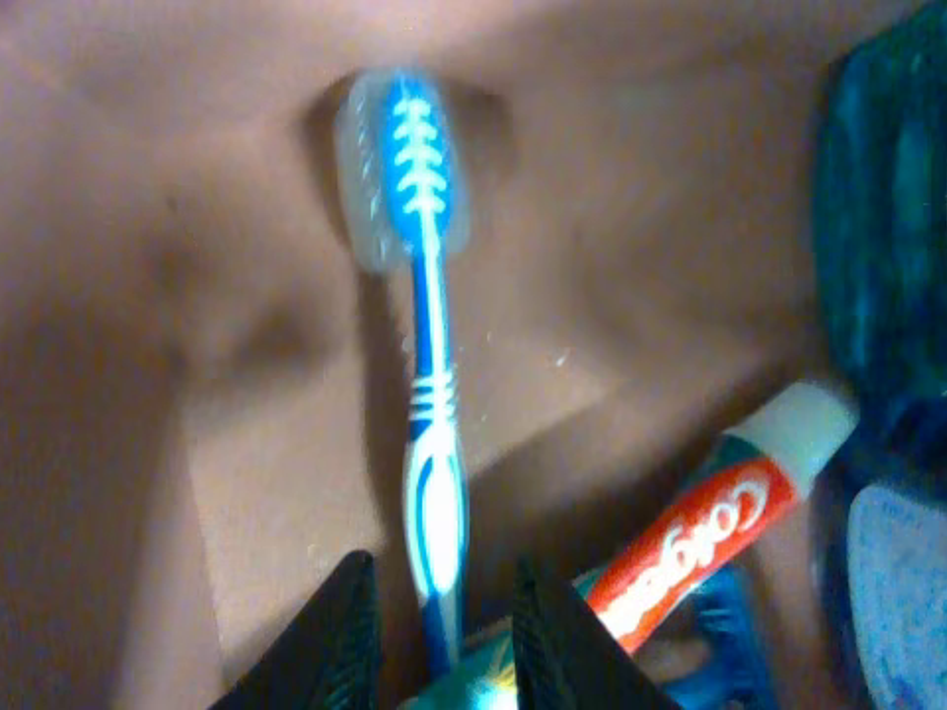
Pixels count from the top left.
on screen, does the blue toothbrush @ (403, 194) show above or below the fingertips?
above
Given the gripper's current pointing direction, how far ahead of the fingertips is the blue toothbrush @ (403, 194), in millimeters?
51mm
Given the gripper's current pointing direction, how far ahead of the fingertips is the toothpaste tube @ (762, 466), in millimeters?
40mm
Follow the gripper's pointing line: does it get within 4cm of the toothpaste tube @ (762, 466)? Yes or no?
no
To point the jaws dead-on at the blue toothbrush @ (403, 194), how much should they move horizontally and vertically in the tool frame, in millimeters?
left 8mm, up 47mm
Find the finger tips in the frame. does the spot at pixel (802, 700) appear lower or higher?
lower
